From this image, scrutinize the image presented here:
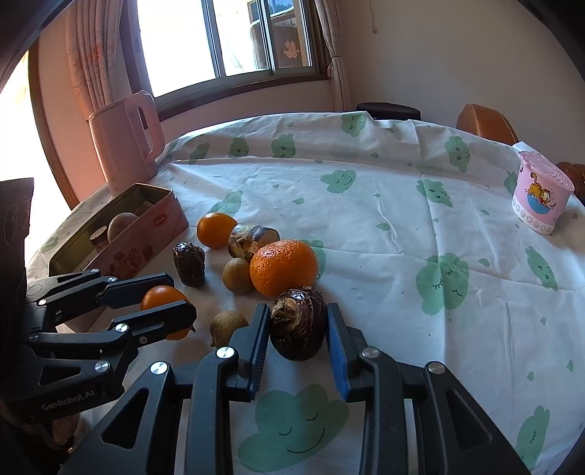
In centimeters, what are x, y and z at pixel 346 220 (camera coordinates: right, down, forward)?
(5.0, -3.0, 21.2)

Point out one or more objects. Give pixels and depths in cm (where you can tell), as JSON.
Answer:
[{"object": "cartoon cup", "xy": [541, 192]}, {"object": "pink jug", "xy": [124, 143], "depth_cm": 33.1}, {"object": "dark brown corm", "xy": [299, 323], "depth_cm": 10.3}]

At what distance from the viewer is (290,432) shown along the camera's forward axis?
0.093m

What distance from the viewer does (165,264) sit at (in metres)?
0.203

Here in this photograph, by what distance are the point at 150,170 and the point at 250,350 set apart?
0.507m

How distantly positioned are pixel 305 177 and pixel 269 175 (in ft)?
0.172

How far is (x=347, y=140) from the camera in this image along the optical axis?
1.024 feet

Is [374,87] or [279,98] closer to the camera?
[279,98]

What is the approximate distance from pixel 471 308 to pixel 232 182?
1.037 feet

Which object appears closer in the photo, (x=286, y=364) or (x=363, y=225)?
(x=286, y=364)

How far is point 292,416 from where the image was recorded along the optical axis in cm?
10.0

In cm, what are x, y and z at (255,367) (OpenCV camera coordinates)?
(-1.4, 4.2, 7.3)

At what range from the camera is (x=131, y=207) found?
11.47 inches

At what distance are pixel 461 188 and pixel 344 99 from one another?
2.169 meters

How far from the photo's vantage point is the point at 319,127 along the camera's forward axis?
0.330m

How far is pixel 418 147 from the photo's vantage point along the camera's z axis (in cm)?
27.2

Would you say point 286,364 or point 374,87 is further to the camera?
point 374,87

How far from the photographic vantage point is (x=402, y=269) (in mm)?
160
